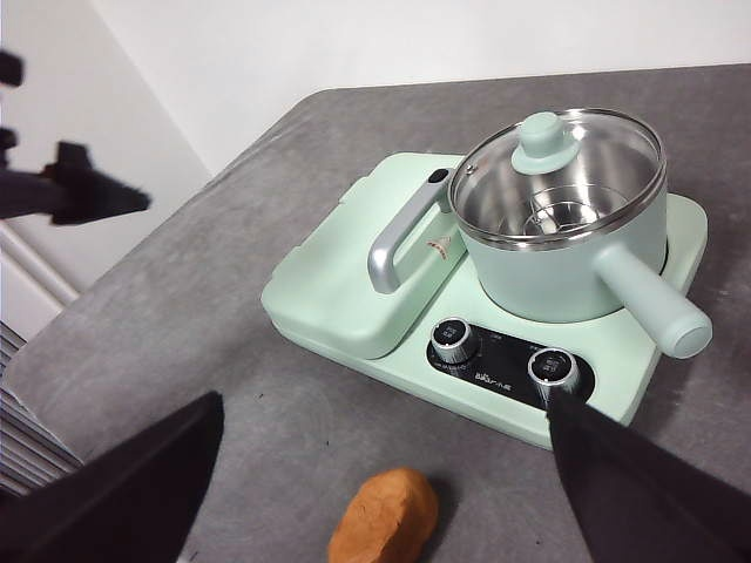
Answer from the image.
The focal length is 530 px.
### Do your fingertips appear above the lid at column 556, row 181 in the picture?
No.

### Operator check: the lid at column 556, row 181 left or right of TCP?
Right.

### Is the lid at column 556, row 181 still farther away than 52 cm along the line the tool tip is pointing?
No.

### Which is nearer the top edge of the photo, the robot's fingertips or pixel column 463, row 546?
The robot's fingertips.

